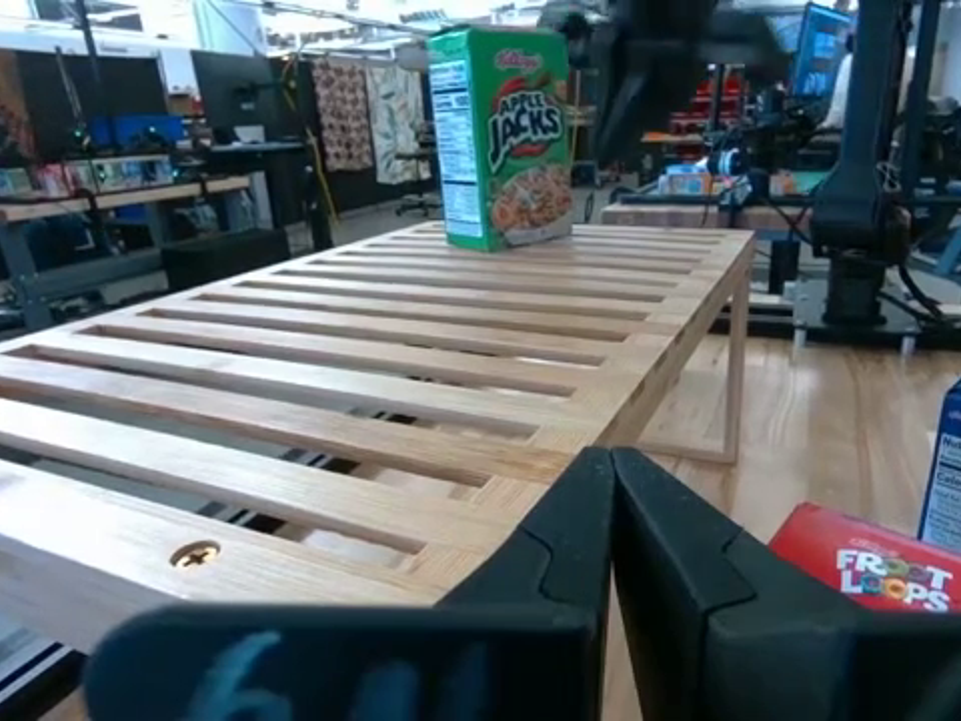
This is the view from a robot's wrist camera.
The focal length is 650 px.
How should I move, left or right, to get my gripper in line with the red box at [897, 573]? Right
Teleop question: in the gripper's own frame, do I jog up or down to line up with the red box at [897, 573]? Down
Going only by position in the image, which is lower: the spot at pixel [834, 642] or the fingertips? The spot at pixel [834, 642]
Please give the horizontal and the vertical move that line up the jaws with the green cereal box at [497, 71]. Left by 1.8 in / up by 3.4 in
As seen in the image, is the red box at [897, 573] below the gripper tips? Yes
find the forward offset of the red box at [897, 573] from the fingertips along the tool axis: 2.0 in
